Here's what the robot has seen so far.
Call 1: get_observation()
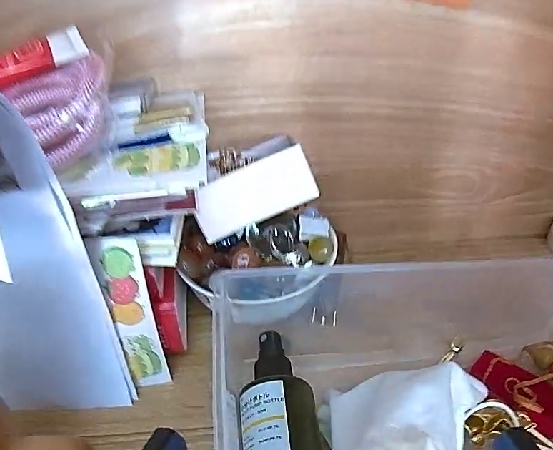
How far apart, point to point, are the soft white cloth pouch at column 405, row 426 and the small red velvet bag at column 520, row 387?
approx 13.3 cm
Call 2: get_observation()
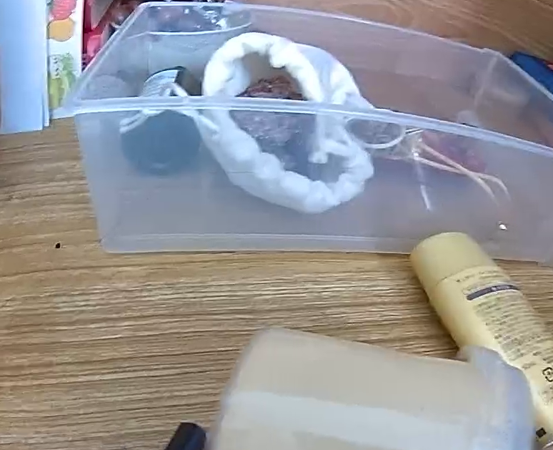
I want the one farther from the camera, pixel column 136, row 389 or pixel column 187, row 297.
Pixel column 187, row 297, it's more distant.
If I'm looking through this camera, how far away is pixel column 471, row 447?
Its depth is about 7.1 cm.
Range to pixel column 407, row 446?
Somewhere near 7.5 cm.
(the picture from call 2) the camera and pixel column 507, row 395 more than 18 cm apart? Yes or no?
no
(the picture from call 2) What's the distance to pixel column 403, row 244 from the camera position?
Roughly 20.2 cm.
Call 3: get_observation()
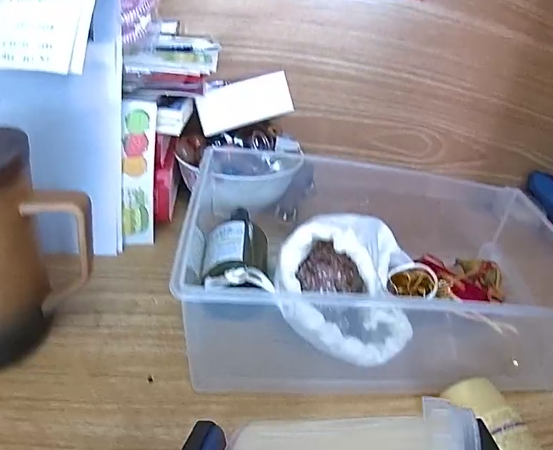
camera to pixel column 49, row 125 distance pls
Maybe 26.7 cm.
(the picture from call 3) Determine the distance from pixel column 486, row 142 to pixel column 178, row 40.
I get 33.5 cm.
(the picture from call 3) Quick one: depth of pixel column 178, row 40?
It's 31.1 cm away.
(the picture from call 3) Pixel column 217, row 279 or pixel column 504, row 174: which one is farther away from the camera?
Probably pixel column 504, row 174.
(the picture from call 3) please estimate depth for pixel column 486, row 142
44.4 cm.
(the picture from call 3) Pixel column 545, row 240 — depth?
Depth: 28.7 cm.
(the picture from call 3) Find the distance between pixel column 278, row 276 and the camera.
I'd say 21.7 cm.
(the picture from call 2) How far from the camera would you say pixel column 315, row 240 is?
Around 19.5 cm.
